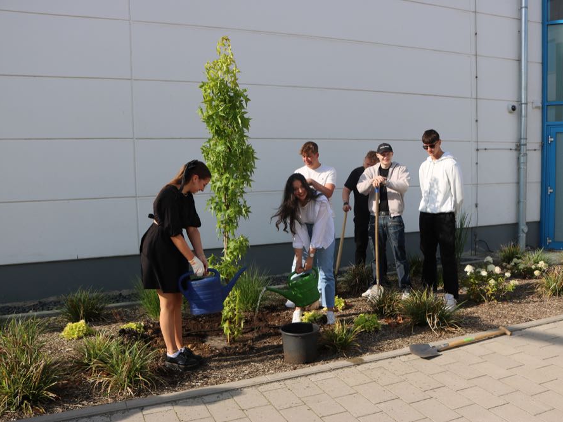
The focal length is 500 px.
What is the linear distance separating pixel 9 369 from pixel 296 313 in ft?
8.96

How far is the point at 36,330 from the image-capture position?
490 centimetres

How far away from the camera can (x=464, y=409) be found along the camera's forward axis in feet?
12.1

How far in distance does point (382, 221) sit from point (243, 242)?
226 cm

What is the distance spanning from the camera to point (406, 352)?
189 inches

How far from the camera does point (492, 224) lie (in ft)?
33.5

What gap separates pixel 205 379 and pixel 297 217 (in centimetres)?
189

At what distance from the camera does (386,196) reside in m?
6.44

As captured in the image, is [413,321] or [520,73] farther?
[520,73]

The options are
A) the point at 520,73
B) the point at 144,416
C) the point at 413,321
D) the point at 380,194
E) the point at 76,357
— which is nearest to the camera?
the point at 144,416

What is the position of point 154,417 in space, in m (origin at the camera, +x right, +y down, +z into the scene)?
(-0.92, 1.49, 3.66)

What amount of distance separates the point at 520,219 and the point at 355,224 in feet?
15.6

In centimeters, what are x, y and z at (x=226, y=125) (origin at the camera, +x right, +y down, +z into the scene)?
(-53, -82, 484)

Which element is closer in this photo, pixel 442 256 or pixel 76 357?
pixel 76 357

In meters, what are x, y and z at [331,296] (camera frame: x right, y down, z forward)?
(0.56, 0.95, 5.58)

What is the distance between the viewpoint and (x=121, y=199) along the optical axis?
24.1ft

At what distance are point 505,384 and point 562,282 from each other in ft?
10.9

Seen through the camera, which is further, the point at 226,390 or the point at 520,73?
the point at 520,73

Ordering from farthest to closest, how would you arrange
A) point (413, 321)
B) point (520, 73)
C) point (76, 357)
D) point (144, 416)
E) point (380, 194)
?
point (520, 73) > point (380, 194) > point (413, 321) > point (76, 357) > point (144, 416)

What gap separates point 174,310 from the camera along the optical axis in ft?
14.8

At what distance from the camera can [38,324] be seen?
5.70 m

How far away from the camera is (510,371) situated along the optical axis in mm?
4333

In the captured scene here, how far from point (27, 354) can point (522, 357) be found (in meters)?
4.34
